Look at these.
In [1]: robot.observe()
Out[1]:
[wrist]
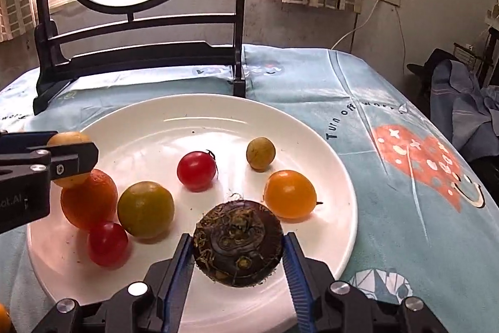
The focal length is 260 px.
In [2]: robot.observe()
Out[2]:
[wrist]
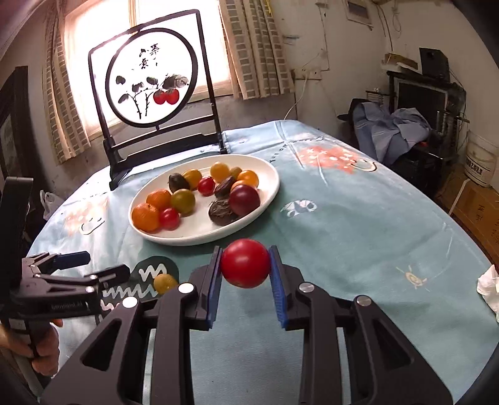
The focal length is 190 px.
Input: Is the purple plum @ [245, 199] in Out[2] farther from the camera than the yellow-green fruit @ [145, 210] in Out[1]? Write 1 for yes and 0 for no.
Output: 1
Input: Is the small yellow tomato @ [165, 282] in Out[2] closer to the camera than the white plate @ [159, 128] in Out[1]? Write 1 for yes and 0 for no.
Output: 1
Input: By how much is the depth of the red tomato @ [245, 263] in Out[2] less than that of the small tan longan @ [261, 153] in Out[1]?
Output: 12.1 cm
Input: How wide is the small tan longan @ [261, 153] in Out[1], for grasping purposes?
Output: 2.8 cm
